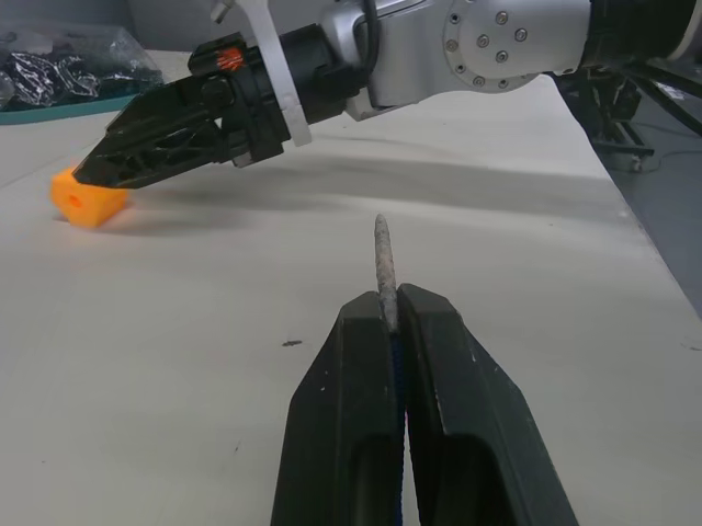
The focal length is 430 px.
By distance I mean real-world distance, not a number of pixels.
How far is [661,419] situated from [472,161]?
0.213 meters

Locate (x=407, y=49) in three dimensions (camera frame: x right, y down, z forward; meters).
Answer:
(0.029, -0.106, 0.218)

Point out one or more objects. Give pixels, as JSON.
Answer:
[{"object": "lace", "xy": [384, 258]}]

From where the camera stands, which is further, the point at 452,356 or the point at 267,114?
the point at 267,114

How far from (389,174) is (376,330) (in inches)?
9.05

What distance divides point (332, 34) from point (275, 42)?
3.0cm

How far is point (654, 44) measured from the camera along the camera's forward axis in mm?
205

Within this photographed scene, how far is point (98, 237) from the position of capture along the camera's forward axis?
0.227m

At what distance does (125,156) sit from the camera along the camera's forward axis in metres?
0.215

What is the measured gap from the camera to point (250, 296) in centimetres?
19.1

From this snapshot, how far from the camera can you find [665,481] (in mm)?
126

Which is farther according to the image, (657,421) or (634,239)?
(634,239)

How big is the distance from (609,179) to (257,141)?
9.21 inches

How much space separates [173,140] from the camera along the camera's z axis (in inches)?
8.42

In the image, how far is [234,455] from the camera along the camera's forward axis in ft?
0.429

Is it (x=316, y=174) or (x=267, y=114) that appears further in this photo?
(x=316, y=174)

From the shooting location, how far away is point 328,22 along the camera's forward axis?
21.0cm

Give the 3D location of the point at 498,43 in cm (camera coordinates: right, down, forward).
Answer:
(7.3, -10.6, 21.1)
